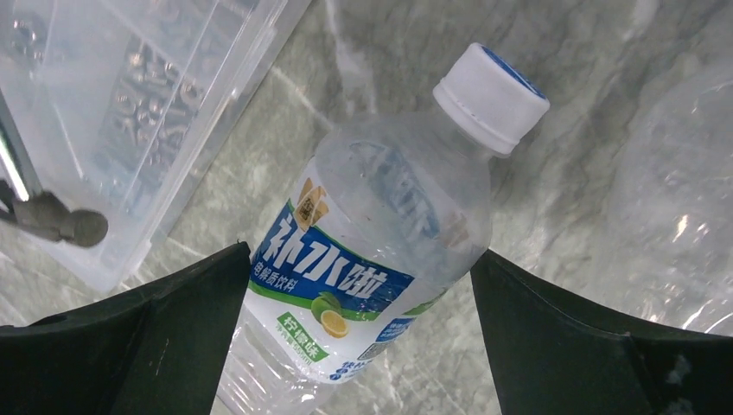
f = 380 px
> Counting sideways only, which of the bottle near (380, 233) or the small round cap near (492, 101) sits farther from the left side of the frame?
The small round cap.
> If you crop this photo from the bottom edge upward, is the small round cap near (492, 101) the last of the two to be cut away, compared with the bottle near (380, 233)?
Yes.
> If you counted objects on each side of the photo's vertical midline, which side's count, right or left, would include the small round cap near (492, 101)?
Right.
